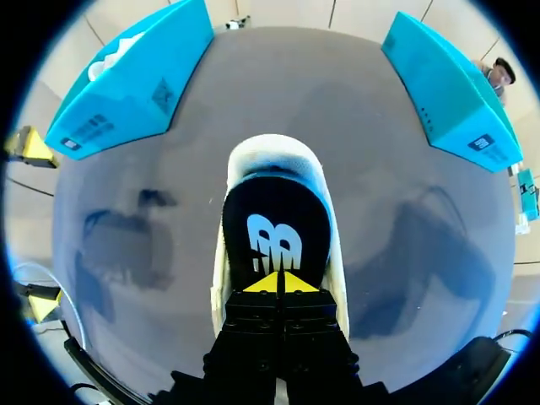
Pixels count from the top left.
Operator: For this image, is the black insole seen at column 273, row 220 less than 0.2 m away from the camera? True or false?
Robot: true
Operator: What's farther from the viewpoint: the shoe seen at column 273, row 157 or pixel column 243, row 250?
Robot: Pixel column 243, row 250 is further away.
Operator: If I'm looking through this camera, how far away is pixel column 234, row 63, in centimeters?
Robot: Depth: 22.5 cm.
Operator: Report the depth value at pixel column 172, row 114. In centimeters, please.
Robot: It's about 20.1 cm away.
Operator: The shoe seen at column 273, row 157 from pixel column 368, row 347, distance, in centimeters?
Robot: roughly 25.0 cm
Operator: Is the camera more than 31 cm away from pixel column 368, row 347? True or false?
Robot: false
